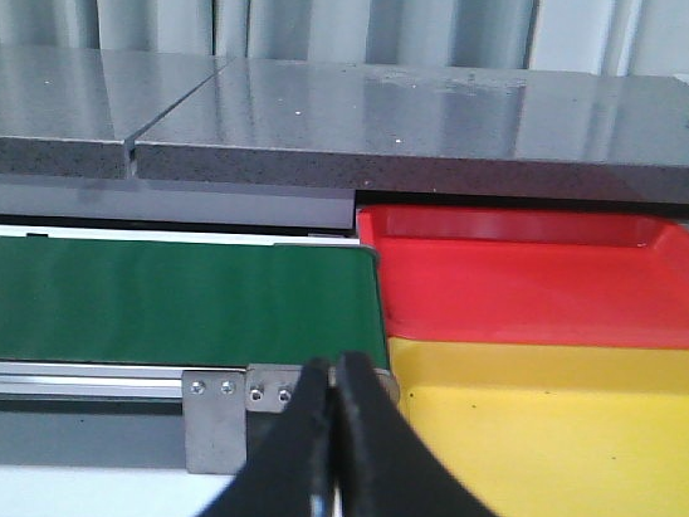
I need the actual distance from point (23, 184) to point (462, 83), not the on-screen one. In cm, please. 66.5 centimetres
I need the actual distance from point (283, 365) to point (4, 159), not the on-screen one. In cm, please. 42.6 centimetres
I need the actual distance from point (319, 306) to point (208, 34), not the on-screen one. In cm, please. 96.4 centimetres
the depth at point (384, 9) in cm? 118.8 centimetres
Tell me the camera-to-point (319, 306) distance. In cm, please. 38.5 centimetres
